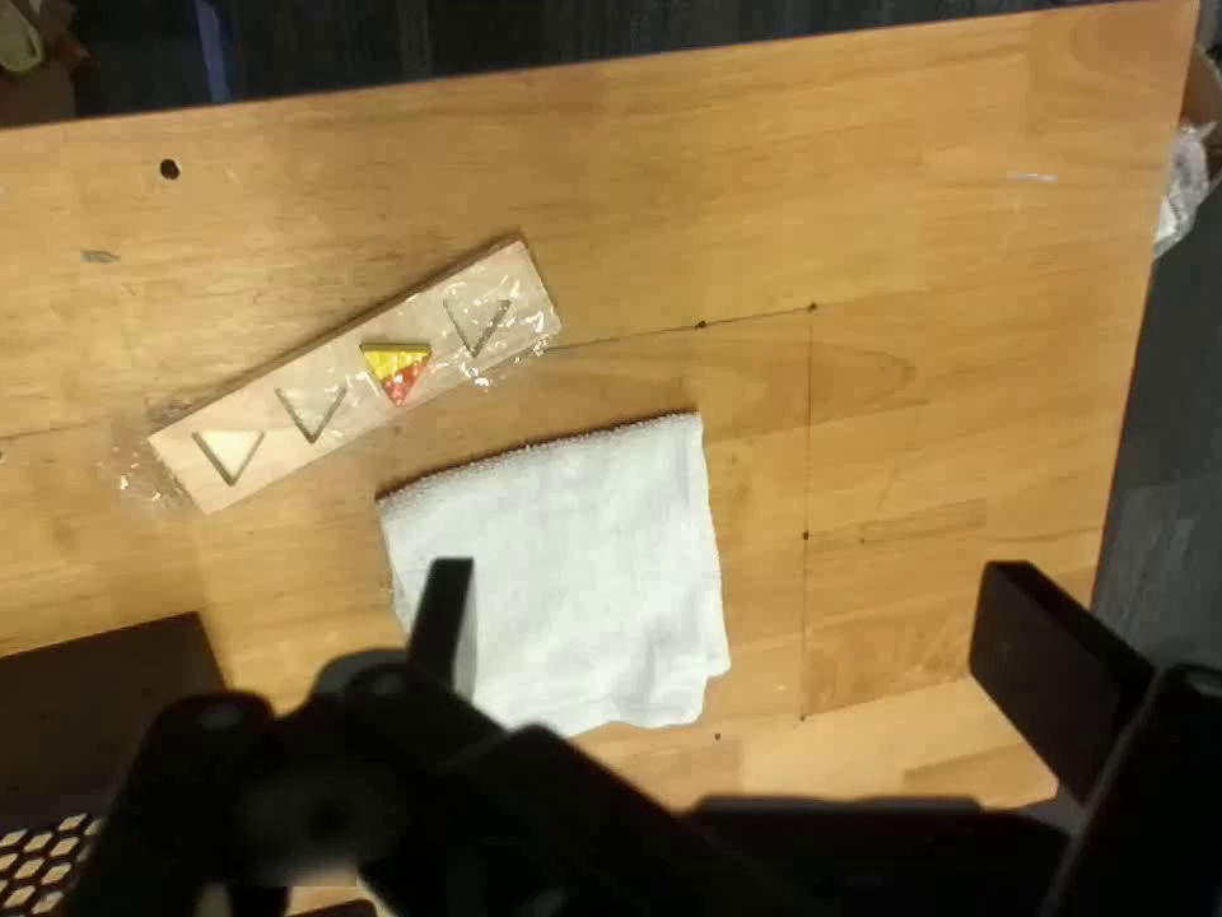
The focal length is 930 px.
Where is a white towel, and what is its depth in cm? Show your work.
Location: (579, 517)
Endpoints: (395, 606), (718, 564)
Apparent size = √((718 − 395)² + (606 − 564)²) = 326 px
Physical size ≈ 20.4 cm
Distance from the camera = focal length × physical size ÷ apparent size = 930 × 20.4 ÷ 326 = 58.2 cm
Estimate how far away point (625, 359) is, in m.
0.531
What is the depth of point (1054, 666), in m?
0.136
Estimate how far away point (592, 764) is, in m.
0.093
